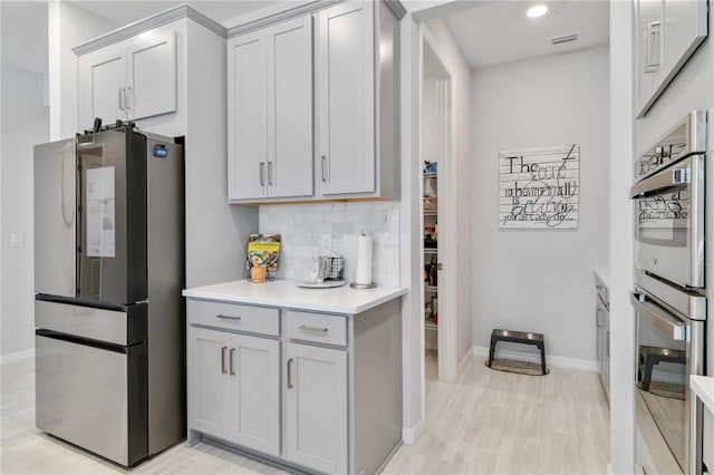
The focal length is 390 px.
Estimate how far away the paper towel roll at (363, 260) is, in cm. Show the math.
Opposite edges: (365, 233), (363, 287)
Real size ≈ 31.1 cm
Size in pixels = √((365 − 363)² + (287 − 233)²) = 54 px
Distance = focal length × real size / size in pixels = 390 × 31.1 / 54 = 224.6 cm
